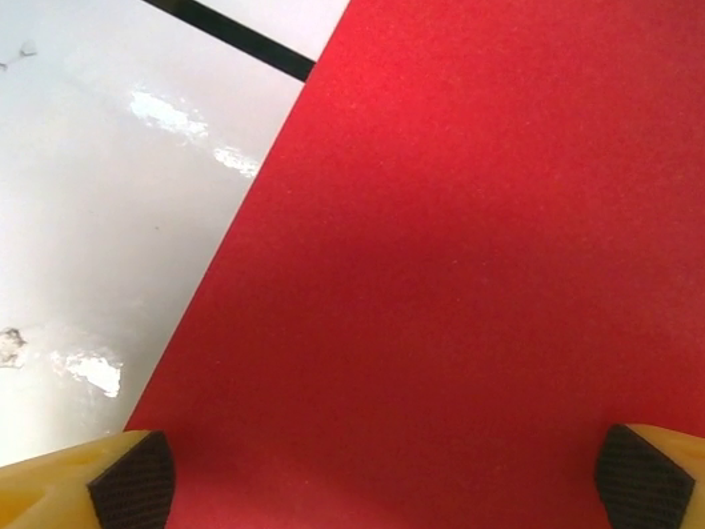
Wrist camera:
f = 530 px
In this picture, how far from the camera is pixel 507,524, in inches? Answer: Roughly 3.7 in.
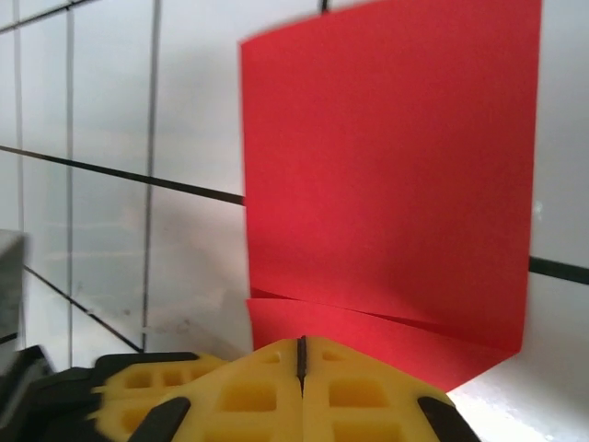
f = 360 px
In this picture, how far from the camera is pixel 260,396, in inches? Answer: Roughly 2.8 in.
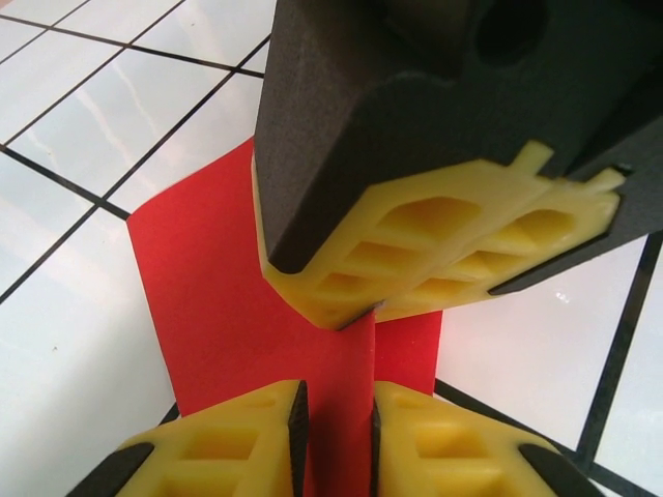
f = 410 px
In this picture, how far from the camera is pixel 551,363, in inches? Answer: Roughly 4.3 in.
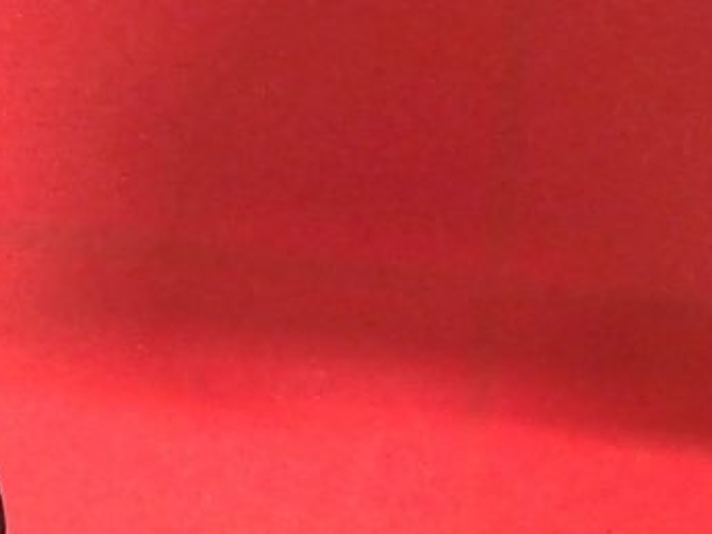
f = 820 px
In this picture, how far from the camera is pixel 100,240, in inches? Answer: Roughly 5.0 in.
